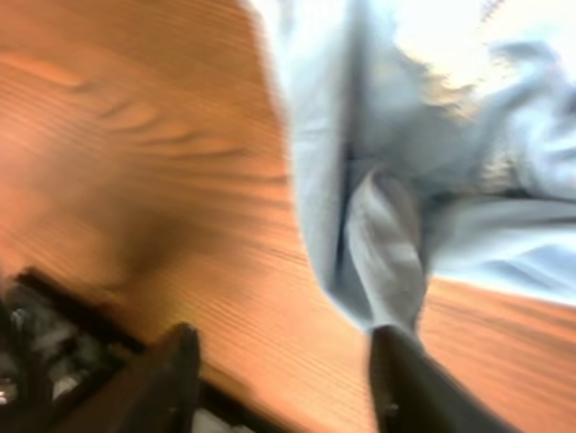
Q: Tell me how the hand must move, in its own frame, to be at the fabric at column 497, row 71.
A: Right 9.9 centimetres, then up 3.4 centimetres, then forward 13.8 centimetres
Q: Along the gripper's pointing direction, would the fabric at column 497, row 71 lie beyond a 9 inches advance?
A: No
